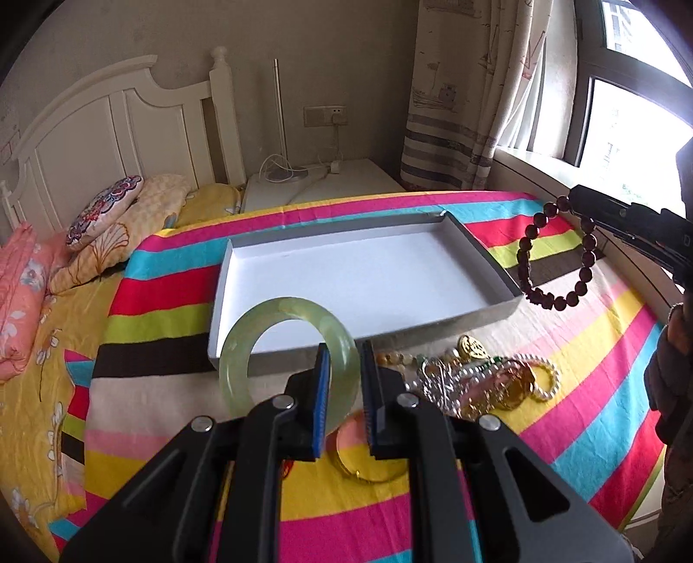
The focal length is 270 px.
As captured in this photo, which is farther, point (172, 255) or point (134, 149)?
point (134, 149)

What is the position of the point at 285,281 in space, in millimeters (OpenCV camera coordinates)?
(-65, -5, 284)

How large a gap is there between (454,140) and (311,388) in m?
0.89

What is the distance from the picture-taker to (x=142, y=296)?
27.3cm

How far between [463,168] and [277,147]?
0.69 metres

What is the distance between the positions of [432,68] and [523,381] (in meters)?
0.87

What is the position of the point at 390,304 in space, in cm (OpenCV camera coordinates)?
(4.4, 1.9, 25.8)

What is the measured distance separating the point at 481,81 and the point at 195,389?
3.011ft

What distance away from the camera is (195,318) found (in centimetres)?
24.9

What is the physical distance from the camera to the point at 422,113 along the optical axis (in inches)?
27.76

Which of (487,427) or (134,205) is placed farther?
(134,205)

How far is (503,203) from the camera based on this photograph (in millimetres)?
444

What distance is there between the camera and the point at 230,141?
2.710ft

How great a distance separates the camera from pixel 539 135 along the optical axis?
58.9cm

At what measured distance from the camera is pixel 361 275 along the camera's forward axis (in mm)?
289

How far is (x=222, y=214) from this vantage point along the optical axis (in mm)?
748

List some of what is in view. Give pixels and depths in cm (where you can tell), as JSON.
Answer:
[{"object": "striped curtain", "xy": [449, 108], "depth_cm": 66.1}, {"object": "green bangle", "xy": [243, 342]}, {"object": "window", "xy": [628, 100]}, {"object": "white headboard", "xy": [108, 130]}, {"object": "bed", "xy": [584, 411]}, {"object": "flat grey tray", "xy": [481, 321], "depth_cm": 22.7}]

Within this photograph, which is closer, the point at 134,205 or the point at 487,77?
the point at 487,77
